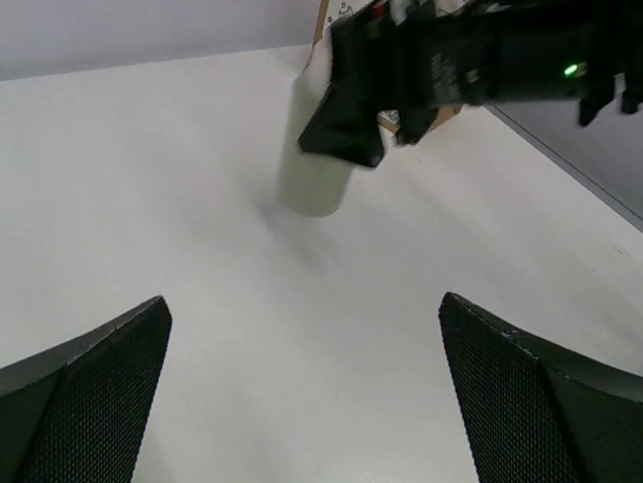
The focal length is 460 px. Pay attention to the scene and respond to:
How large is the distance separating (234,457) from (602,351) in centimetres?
37.9

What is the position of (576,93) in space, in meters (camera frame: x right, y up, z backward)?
(0.146, 0.085, -0.267)

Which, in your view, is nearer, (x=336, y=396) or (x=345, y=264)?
(x=336, y=396)

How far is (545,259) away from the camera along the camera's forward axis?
1.789 ft

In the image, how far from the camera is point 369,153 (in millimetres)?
345

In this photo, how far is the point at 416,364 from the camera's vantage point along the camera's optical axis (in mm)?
419

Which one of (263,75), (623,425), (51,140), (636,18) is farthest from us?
(263,75)

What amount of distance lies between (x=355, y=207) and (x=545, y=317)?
0.777 feet

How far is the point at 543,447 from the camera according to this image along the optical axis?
0.084 metres

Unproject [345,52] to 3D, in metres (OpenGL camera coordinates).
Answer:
(0.015, 0.121, -0.296)

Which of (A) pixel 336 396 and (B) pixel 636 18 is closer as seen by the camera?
(B) pixel 636 18

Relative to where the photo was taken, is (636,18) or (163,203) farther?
(163,203)

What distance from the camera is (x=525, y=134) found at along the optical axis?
0.762 m

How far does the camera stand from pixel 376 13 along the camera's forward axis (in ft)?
0.932

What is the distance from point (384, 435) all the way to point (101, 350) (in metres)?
0.317

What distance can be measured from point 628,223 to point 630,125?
0.560 feet

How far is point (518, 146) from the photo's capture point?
27.61 inches

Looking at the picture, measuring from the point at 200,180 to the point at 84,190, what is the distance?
0.402 feet

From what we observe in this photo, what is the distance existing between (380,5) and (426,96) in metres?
0.063

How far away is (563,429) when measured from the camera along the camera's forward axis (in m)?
0.077

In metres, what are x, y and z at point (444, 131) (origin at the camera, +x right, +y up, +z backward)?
(0.182, 0.163, -0.690)

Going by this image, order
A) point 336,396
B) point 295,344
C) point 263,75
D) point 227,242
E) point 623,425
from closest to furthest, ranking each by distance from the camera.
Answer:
point 623,425 < point 336,396 < point 295,344 < point 227,242 < point 263,75

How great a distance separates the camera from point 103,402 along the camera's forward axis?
0.325ft
